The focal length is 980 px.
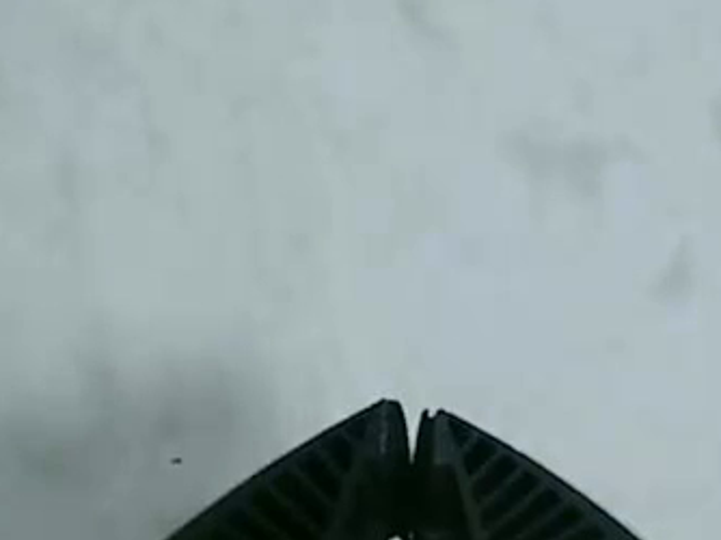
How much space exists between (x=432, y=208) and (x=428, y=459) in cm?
4.2

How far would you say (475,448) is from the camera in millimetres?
115

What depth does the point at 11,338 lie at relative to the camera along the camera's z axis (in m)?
0.128

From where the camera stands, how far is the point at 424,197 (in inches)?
5.66

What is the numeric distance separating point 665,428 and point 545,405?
2.0 cm

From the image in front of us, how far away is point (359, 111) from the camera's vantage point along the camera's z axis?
0.143 m

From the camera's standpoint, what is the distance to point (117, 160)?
0.134m

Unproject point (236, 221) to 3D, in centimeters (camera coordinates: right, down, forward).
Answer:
(-1.7, -0.7, 13.7)

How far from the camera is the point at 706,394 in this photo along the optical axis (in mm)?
149

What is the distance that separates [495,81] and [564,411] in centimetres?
5.1

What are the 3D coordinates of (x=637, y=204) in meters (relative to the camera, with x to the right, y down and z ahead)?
(0.044, -0.010, 0.152)

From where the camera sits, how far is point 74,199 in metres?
0.132

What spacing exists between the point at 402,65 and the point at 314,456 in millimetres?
63

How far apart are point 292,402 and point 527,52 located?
0.214 ft

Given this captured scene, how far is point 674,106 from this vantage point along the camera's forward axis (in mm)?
157

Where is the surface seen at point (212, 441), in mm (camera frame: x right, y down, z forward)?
(-19, 23, 131)

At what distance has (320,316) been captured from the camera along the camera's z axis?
0.450 ft

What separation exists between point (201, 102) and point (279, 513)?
2.39 inches
